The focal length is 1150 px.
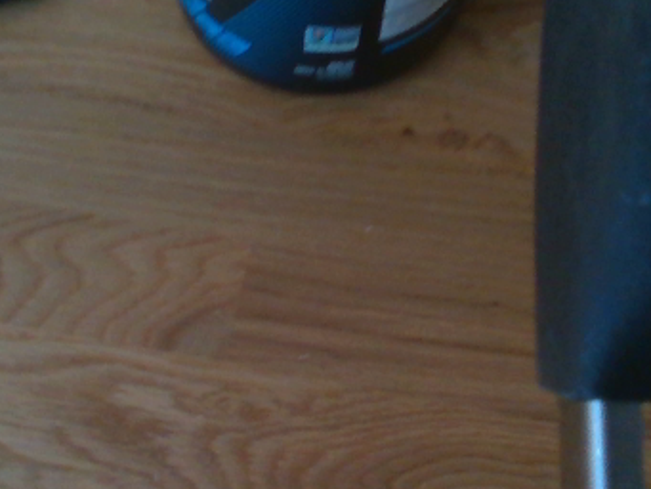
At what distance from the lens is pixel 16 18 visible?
0.491 m

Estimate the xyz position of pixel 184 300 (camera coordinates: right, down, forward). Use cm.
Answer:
(-5.5, 2.2, 45.5)

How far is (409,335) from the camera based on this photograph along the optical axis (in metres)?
0.455

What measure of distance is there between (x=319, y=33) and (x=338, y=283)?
0.102 m

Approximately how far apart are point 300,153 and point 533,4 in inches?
4.96

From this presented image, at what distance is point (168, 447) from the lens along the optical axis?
436 millimetres

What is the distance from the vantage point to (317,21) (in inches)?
16.17

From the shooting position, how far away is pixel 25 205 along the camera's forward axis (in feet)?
1.518

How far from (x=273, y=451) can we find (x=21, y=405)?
3.76 inches

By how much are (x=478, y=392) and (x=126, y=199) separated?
15.8 centimetres

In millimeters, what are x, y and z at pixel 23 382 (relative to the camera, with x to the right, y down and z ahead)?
(-114, 52, 440)

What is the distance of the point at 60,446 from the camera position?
43.3 cm

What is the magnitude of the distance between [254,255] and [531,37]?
15.6cm

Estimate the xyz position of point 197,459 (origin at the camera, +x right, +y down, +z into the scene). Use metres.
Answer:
(-0.047, 0.079, 0.435)

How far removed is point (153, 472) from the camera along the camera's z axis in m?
0.433

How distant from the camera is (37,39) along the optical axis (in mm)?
488

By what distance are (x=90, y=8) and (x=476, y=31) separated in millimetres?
168

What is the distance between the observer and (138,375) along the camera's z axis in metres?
0.444
